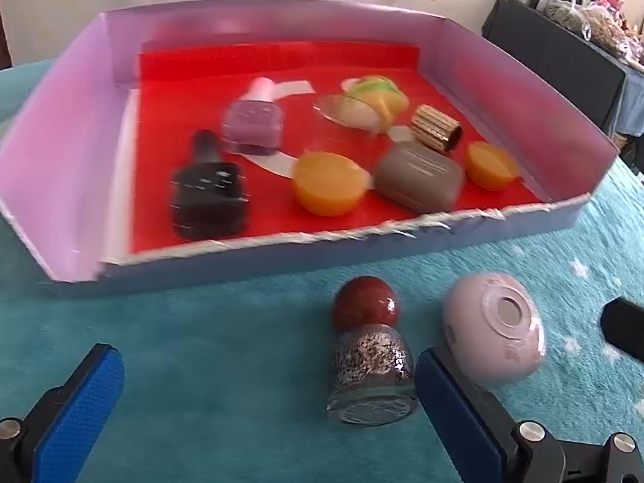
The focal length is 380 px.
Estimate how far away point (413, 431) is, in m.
0.119
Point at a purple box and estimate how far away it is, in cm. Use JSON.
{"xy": [54, 148], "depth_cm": 15.6}
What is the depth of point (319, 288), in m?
0.160
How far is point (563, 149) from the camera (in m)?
0.195
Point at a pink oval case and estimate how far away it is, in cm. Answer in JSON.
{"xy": [492, 335], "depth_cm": 12.3}
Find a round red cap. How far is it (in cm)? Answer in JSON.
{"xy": [365, 304], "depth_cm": 13.7}
